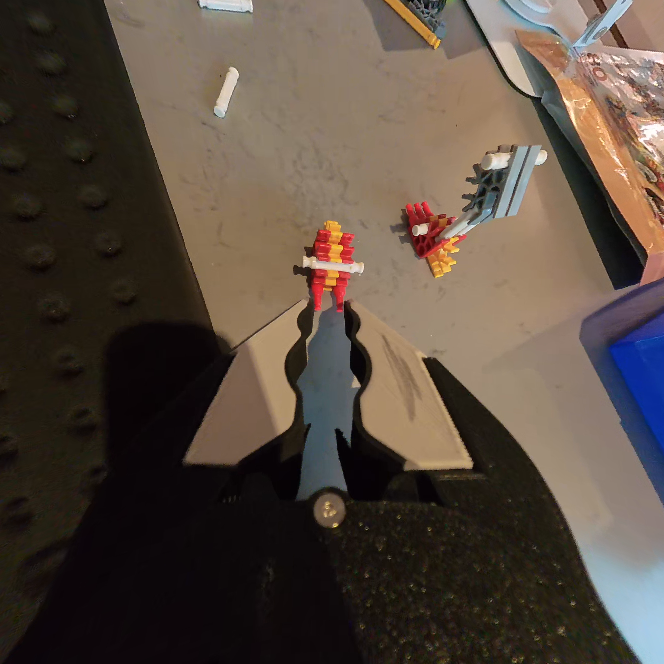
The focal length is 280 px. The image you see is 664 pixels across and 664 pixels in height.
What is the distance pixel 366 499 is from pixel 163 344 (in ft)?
0.395

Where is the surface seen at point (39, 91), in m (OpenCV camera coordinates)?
(-0.126, -0.103, 0.120)

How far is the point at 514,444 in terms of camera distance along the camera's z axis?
68 millimetres

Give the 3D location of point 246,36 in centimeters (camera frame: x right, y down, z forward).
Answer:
(-5.6, -19.2, 18.2)

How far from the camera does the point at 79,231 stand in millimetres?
114

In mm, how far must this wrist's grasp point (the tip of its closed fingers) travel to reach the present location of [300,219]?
57

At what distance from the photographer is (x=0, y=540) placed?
90 mm

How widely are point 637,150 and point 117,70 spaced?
0.420 m

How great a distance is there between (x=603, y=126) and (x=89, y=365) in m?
0.388

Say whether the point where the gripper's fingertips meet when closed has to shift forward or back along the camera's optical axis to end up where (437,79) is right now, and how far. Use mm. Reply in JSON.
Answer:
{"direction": "forward", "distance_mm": 71}

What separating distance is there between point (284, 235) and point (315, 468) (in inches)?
4.98

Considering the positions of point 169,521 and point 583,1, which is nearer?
point 169,521

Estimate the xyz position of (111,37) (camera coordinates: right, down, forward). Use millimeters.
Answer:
(-113, -151, 143)

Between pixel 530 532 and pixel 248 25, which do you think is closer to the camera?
pixel 530 532

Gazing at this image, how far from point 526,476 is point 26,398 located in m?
0.156

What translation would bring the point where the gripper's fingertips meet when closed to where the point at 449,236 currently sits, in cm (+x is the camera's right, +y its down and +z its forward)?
(6.7, -4.0, 0.8)

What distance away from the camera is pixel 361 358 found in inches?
4.02

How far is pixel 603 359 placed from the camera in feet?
0.681

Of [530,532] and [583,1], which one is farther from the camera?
[583,1]

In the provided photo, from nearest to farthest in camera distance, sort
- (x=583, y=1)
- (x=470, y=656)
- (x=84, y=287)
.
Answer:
(x=470, y=656) < (x=84, y=287) < (x=583, y=1)

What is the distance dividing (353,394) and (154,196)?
0.447 feet

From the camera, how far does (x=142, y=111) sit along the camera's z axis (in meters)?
0.152

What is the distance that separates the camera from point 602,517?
0.178 m

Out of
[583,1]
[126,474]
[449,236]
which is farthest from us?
[583,1]

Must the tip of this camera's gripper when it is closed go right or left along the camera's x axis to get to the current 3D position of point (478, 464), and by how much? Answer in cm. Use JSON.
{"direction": "right", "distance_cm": 3.3}

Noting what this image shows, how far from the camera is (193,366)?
0.385ft

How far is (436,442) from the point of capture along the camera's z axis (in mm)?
68
